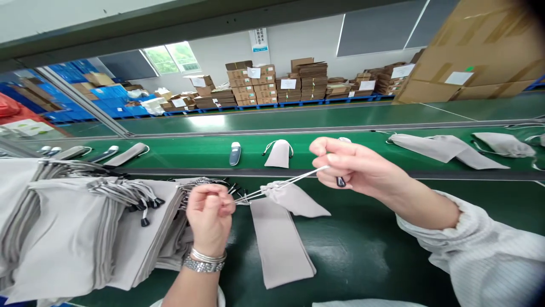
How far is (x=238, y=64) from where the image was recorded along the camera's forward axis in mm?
2672

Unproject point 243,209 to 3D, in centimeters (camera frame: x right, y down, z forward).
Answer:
(-6.8, 18.8, 34.6)

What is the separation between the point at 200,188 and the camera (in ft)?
0.72

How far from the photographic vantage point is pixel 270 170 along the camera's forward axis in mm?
463

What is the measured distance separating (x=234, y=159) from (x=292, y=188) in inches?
14.11

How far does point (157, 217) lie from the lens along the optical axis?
8.80 inches

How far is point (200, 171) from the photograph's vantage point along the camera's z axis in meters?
0.49

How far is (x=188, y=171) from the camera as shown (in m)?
0.50

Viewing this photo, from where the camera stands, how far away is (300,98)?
309.5cm

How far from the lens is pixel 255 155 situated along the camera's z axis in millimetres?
548

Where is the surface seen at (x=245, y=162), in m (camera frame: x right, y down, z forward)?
(-0.093, 0.039, 0.517)

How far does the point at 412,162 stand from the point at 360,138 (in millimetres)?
208

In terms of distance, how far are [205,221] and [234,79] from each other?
3.47 m

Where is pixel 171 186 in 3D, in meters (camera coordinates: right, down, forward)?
(-0.182, 0.079, 0.250)

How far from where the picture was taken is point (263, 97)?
3.07m
